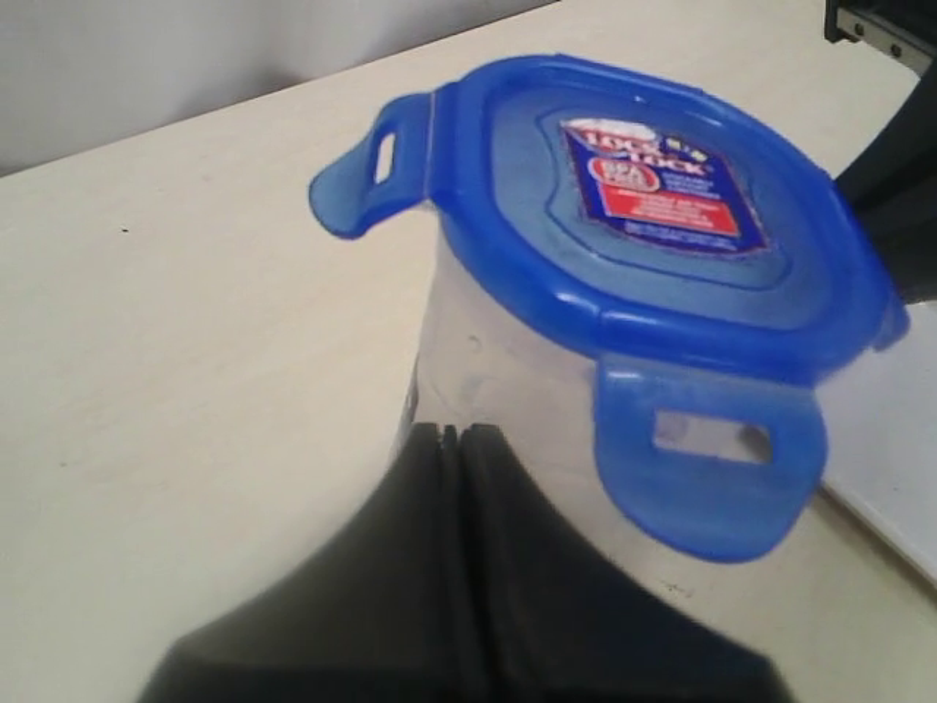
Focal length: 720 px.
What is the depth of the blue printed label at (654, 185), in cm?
13.6
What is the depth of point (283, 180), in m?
0.376
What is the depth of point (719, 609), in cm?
27.0
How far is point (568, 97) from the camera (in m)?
0.148
